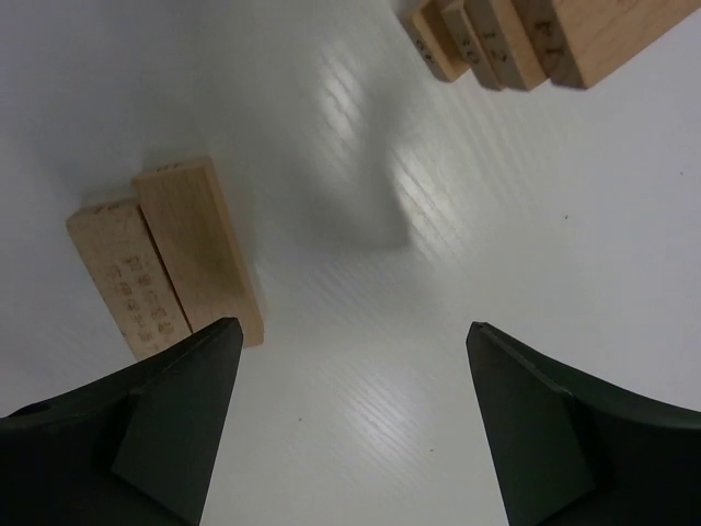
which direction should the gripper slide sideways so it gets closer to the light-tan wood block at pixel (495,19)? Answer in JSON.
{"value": "right"}

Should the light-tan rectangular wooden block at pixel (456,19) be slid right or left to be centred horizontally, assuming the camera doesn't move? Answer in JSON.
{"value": "left"}

